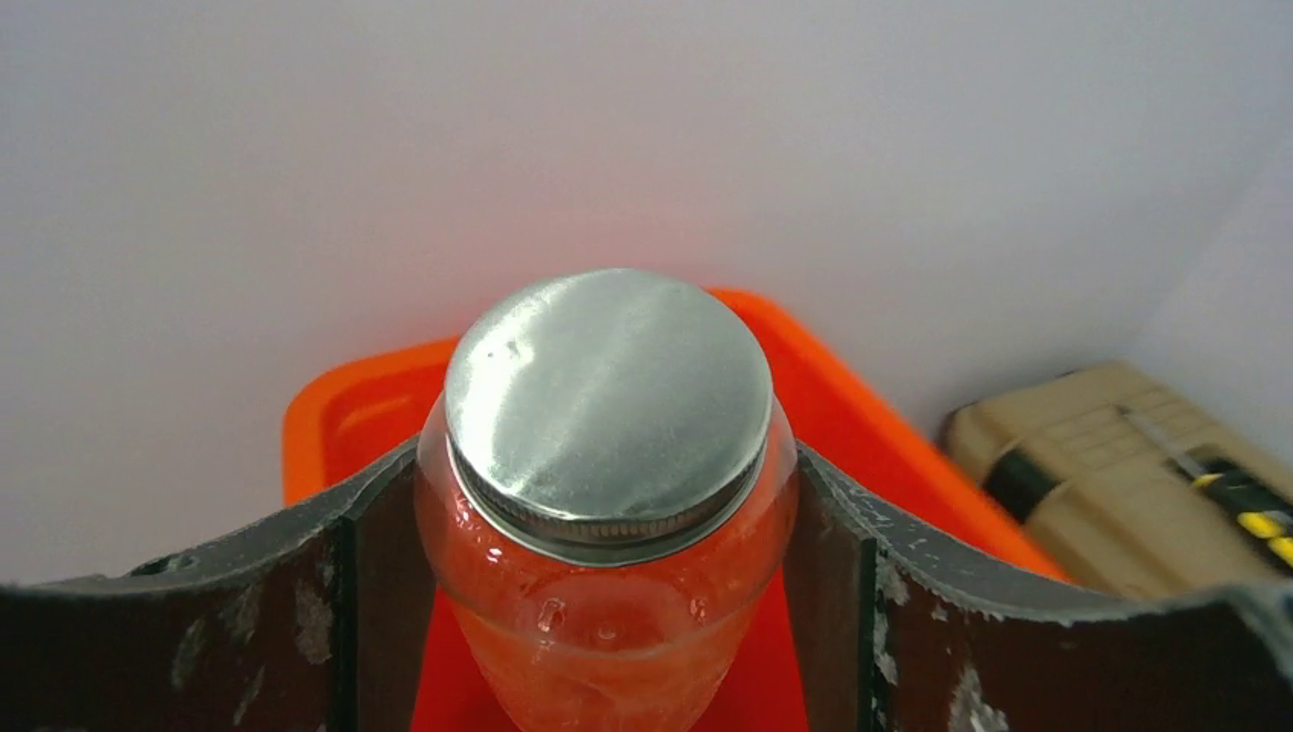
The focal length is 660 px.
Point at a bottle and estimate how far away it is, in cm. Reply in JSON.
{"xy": [607, 494], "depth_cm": 9.1}
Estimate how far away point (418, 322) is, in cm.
40.1
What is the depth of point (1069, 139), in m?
0.498
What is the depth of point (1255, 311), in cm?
62.1
